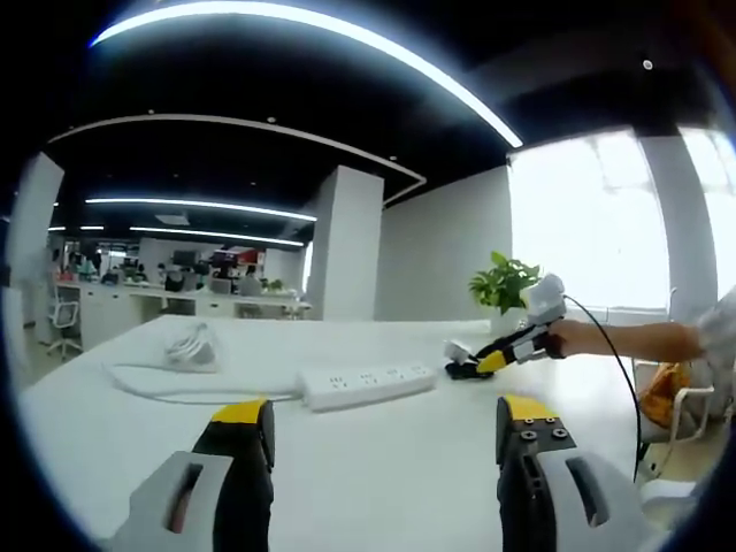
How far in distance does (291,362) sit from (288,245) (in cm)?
530.7

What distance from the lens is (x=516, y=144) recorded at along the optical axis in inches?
75.22

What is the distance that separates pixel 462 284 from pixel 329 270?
1.602 m

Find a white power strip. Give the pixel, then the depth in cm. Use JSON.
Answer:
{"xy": [370, 385], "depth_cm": 30.0}

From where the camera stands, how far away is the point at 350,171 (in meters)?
2.939

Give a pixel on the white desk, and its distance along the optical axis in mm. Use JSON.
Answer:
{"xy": [380, 460], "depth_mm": 172}

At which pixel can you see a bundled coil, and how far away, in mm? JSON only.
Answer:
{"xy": [193, 347], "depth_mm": 323}

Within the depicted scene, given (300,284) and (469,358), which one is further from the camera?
(300,284)

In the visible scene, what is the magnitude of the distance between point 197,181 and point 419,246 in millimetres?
3877

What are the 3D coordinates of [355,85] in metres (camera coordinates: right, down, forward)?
(-0.225, -1.915, 1.679)

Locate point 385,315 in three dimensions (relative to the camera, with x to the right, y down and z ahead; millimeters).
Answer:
(100, 431, 4112)

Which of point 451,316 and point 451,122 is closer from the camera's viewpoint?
point 451,122

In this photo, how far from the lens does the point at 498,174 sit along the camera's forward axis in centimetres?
244.0

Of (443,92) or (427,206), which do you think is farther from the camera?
(427,206)

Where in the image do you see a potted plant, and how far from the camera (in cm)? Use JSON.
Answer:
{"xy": [506, 284], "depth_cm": 90.1}

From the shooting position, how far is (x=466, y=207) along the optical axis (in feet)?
9.427

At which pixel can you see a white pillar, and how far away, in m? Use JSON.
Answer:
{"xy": [345, 244], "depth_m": 2.904}

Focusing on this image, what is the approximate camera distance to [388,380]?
1.056 feet

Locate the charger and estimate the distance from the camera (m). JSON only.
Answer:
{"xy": [460, 352], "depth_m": 0.457}

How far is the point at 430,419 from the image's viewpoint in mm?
253

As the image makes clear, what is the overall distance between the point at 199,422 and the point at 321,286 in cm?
273.8

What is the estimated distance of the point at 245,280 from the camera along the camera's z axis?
3704mm

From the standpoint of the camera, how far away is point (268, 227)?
16.285ft
